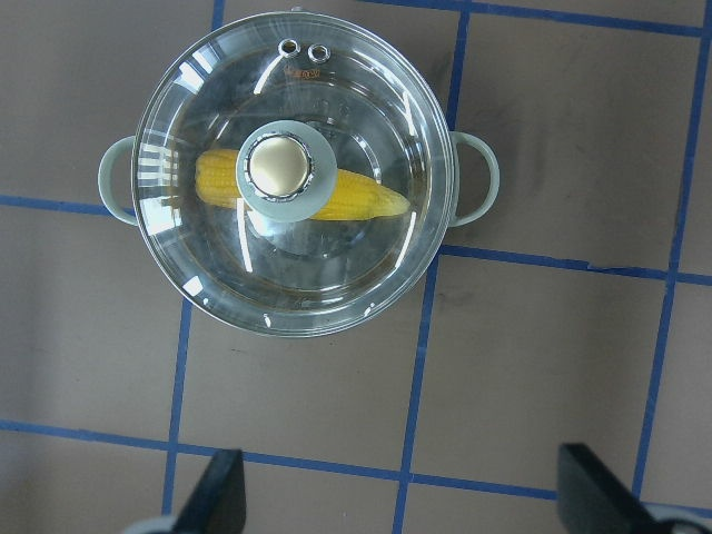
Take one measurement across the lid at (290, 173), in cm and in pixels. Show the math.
Real span ≈ 23.8 cm
Edge pixels: (133, 168), (453, 179)
Span in pixels = √((453 − 133)² + (179 − 168)²) = 320 px
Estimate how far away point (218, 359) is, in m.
0.53
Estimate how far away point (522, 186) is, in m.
0.51
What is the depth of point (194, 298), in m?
0.39
